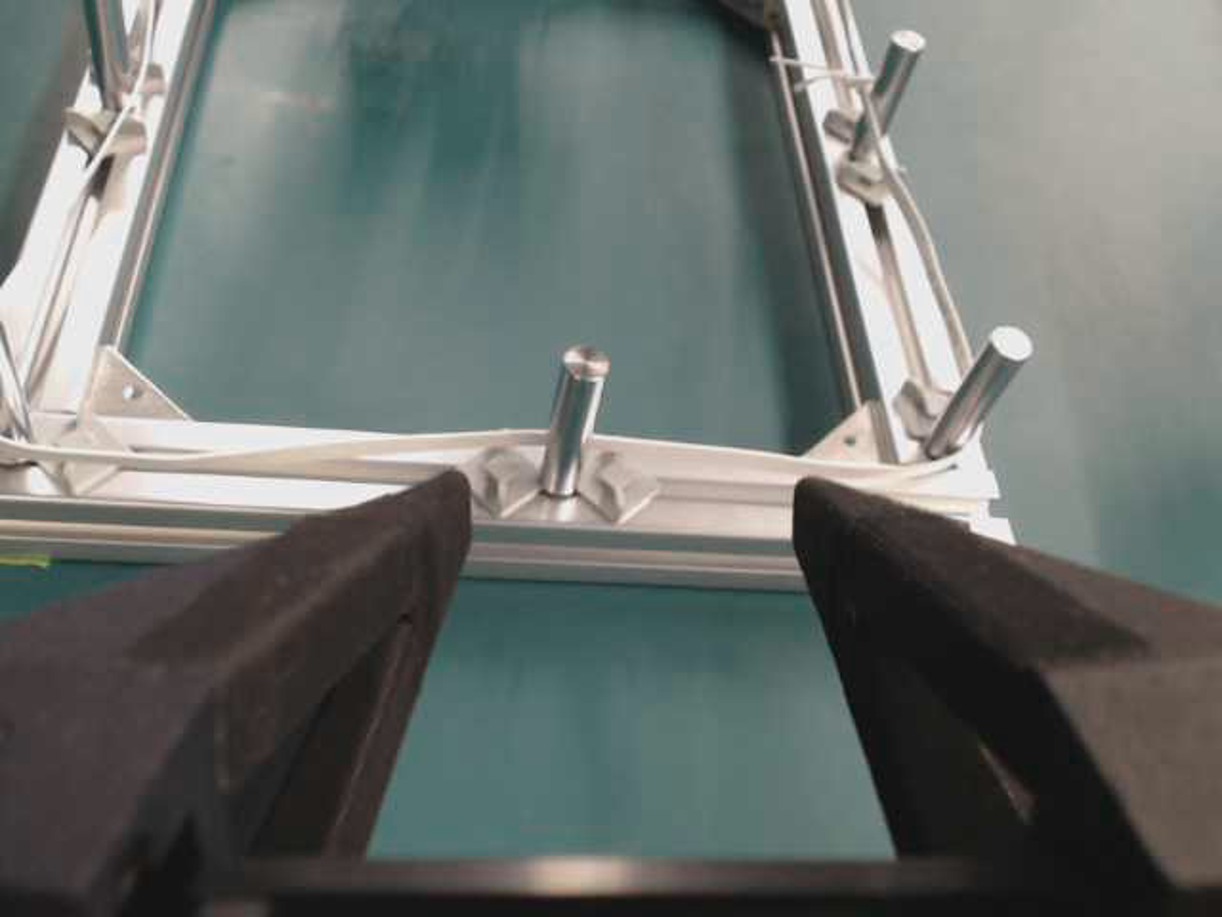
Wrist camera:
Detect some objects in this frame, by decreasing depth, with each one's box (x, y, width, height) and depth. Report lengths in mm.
1. white cable: [857, 88, 115, 286]; 458 mm
2. silver metal peg: [850, 31, 76, 129]; 432 mm
3. silver metal peg: [84, 0, 48, 111]; 402 mm
4. white cable: [590, 436, 367, 44]; 365 mm
5. white cable: [23, 0, 134, 386]; 364 mm
6. aluminum frame: [0, 0, 1012, 590]; 358 mm
7. white cable: [0, 0, 962, 489]; 341 mm
8. silver metal peg: [924, 327, 109, 131]; 340 mm
9. silver metal peg: [540, 346, 69, 151]; 312 mm

